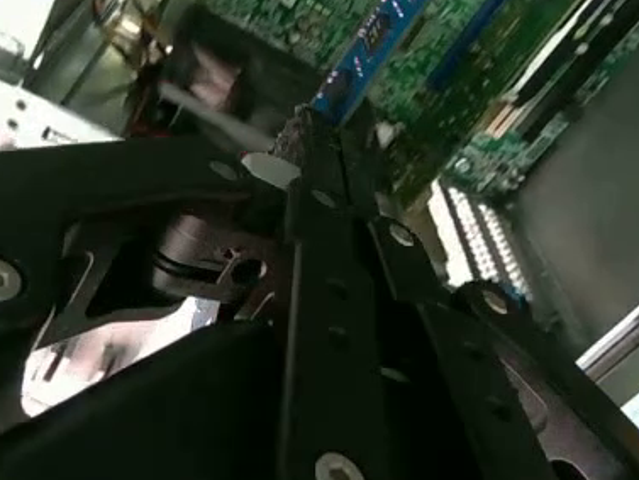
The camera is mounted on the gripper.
distant one of point column 229, row 370, point column 197, row 272: Point column 197, row 272
camera-to-point column 236, row 336 distance: 3.5 in
closer one (point column 68, row 209, point column 431, row 9): Point column 68, row 209
